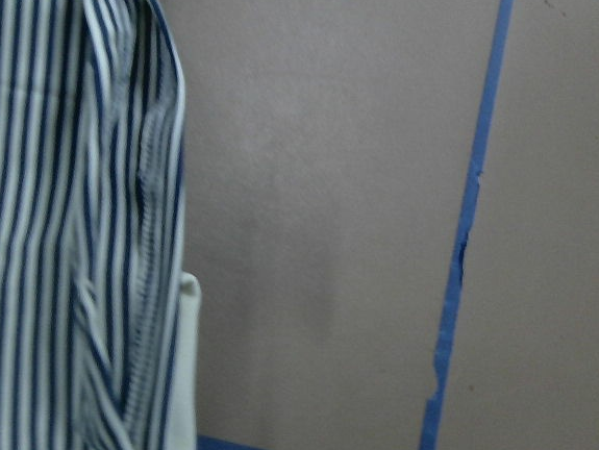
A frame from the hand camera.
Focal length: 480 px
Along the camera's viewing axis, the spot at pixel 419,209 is 0.27 meters out.
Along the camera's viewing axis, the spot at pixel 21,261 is 0.19 meters out.
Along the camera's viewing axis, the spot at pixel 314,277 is 0.24 meters out.
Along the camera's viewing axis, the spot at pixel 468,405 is 0.26 meters out.
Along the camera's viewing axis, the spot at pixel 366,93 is 0.27 meters out.
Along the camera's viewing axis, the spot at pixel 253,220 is 0.23 meters out.
